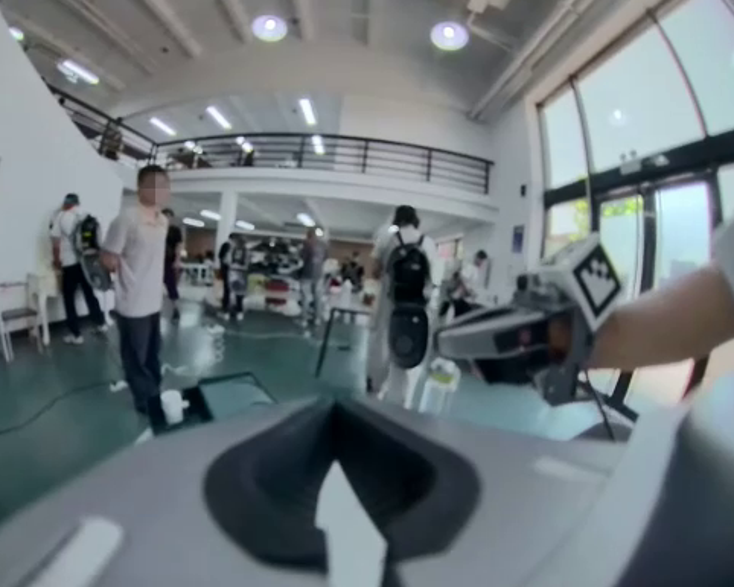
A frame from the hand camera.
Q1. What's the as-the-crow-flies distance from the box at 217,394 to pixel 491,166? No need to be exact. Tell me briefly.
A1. About 555 cm apart.

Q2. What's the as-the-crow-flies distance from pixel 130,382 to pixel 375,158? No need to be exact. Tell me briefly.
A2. About 474 cm apart.

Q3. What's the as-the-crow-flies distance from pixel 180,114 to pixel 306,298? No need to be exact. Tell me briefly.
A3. About 762 cm apart.

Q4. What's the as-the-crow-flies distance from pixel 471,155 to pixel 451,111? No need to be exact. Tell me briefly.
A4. About 114 cm apart.

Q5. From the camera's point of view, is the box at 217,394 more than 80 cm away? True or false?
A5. False

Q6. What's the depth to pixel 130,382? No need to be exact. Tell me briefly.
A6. Estimated at 98 cm.

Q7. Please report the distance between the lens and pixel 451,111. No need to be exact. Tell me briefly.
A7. Close to 404 cm.

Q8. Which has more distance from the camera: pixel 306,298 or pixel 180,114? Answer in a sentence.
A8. I'd go with pixel 180,114.

